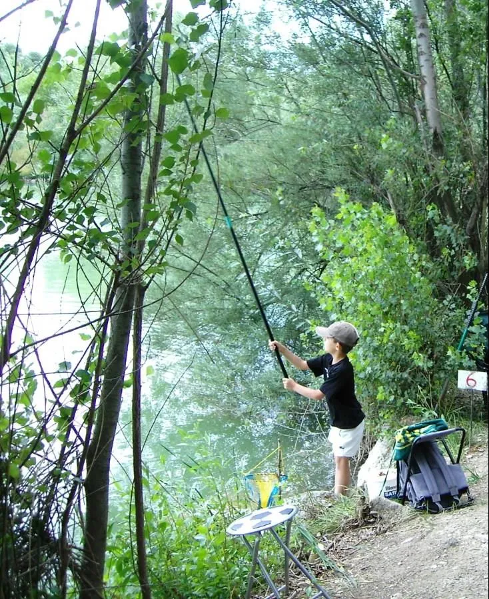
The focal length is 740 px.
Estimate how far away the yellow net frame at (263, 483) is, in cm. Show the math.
Edge pixels: (277, 445), (277, 504)
Actual size: about 26.0 cm
Size in the image = 504 - 445 = 59 px
Depth = focal length * actual size / size in the image = 740 * 26.0 / 59 = 326.1 cm
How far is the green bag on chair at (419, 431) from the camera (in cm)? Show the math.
Edge pixels: (392, 458), (444, 420)
Actual size: about 26.2 cm
Size in the image = sqrt((444 - 392)^2 + (458 - 420)^2) = 64 px
Depth = focal length * actual size / size in the image = 740 * 26.2 / 64 = 302.9 cm
